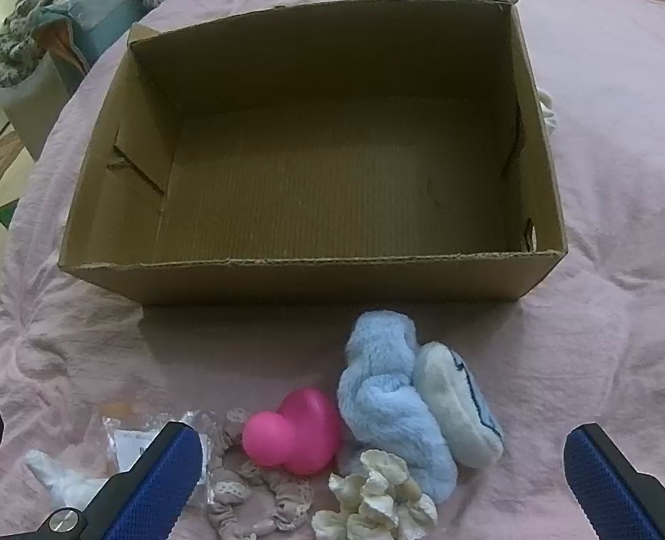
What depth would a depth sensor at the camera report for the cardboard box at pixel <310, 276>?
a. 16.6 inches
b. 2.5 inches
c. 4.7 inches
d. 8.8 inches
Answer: d
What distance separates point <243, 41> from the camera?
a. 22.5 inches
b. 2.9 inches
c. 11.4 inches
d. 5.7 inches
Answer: c
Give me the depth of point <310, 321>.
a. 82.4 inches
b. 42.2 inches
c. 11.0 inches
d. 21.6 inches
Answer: c
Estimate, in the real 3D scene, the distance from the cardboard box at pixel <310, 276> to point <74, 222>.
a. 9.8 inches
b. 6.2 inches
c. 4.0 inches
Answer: b
